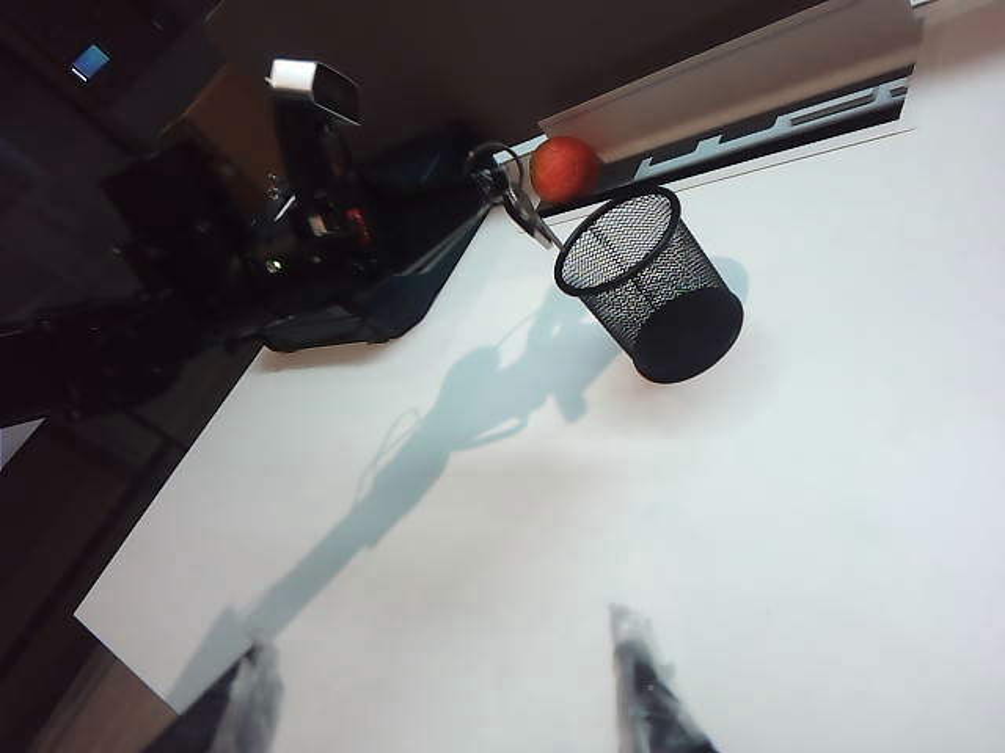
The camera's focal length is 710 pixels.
How long is the basket at (646, 287) at its longest point?

130 mm

To pick up the basket at (646, 287), how wide is it across?

79 mm

Quick one: depth of the basket at (646, 287)?

433 mm

Looking at this photo, what's the depth of the keys at (511, 185)?

410 mm

